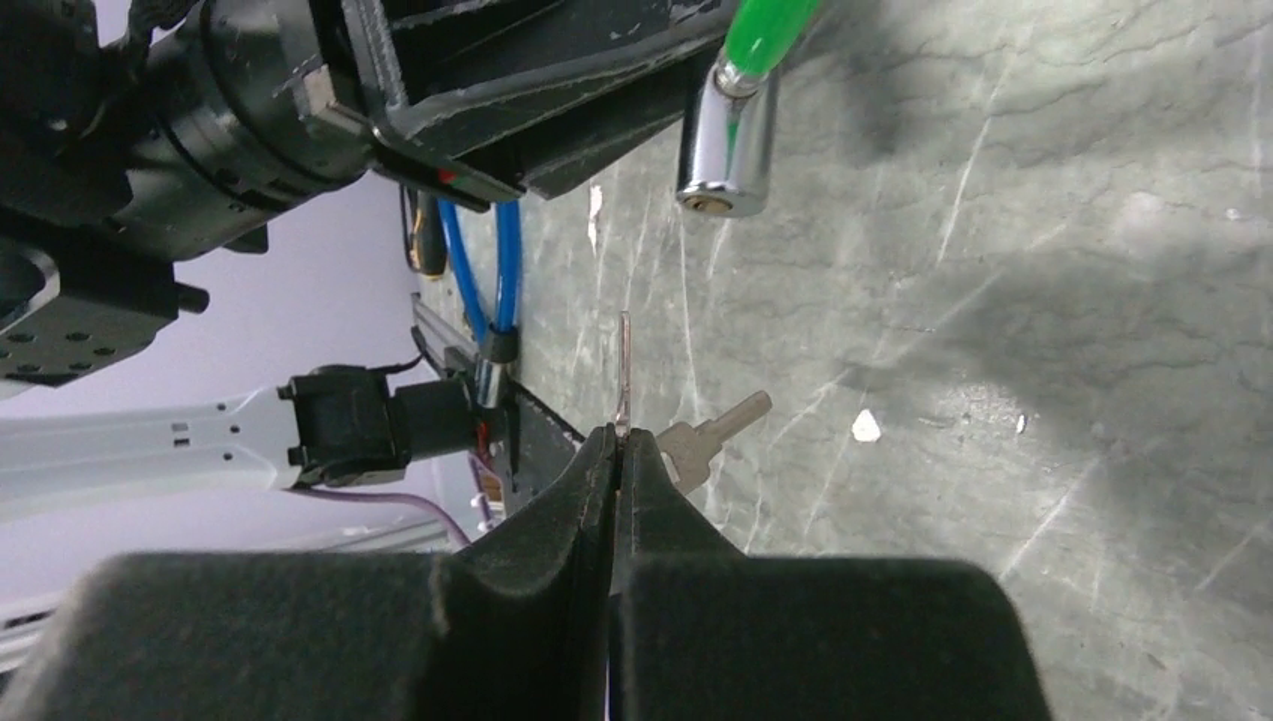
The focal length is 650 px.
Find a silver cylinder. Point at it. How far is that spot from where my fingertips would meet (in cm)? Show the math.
Where the fingertips would meet: pixel (622, 439), depth ≈ 14.9 cm
Silver cylinder: pixel (727, 131), depth ≈ 14.4 cm
Ahead = object depth − fingertip depth = 14.4 − 14.9 = -0.5 cm
Right of the fingertips ≈ 2.3 cm
Down from the fingertips ≈ -6.9 cm
Distance = √(ahead² + right² + down²) = √((-0.5)² + 2.3² + (-6.9)²) = 7.3 cm
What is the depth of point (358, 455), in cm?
46.9
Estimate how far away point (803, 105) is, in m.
0.18
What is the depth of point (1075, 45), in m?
0.12
